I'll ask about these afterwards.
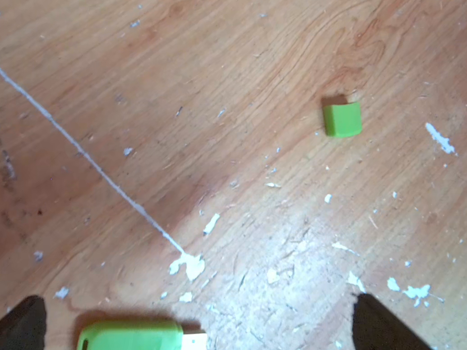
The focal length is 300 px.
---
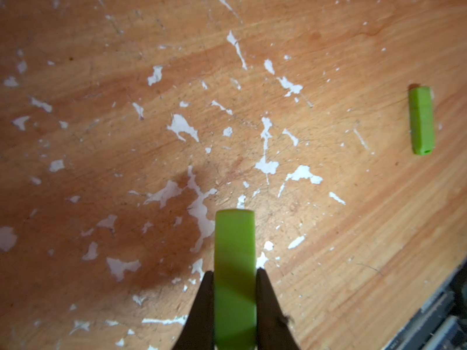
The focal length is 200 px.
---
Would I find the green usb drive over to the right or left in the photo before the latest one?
Left
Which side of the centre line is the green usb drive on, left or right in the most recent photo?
Right
